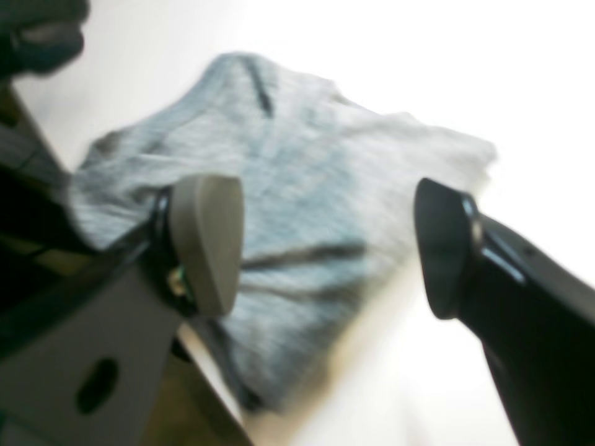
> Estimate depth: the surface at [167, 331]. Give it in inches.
3.4
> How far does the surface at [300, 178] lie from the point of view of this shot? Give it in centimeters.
22.2
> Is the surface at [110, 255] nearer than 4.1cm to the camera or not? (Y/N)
N
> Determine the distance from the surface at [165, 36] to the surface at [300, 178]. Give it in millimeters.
247
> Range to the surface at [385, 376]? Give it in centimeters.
17.5
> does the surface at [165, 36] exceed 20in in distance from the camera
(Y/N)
N
